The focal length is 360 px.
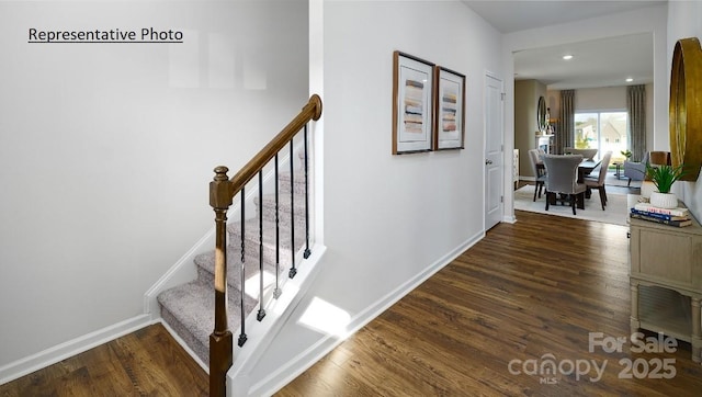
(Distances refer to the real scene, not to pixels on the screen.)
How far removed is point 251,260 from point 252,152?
93 cm

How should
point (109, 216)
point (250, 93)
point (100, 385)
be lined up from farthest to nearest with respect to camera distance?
point (250, 93), point (109, 216), point (100, 385)

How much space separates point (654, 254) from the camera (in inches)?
81.0

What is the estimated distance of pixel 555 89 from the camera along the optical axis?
11.7 meters

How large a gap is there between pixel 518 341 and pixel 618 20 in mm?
4071

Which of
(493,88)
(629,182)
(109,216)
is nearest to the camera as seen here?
(109,216)

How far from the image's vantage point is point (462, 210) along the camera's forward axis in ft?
12.6

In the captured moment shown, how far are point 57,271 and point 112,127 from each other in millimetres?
890

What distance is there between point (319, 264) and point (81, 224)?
4.72 ft

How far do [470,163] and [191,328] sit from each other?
3185 millimetres

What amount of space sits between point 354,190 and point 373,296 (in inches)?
31.5

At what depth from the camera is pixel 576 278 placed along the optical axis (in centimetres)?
315

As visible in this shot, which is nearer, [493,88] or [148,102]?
[148,102]

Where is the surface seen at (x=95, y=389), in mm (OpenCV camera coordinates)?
(-1288, 967, 1794)

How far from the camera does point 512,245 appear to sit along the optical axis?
4.12 meters

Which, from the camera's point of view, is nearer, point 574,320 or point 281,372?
point 281,372

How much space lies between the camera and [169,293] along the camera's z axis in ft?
7.87

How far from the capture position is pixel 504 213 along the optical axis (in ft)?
17.1

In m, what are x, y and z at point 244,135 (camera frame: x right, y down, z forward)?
(-0.87, -0.51, 2.88)

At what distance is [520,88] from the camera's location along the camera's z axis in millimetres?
9641

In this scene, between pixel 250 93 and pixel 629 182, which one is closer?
pixel 250 93

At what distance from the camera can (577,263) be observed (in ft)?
11.5

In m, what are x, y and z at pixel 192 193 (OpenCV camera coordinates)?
(-1.16, -0.04, 2.61)
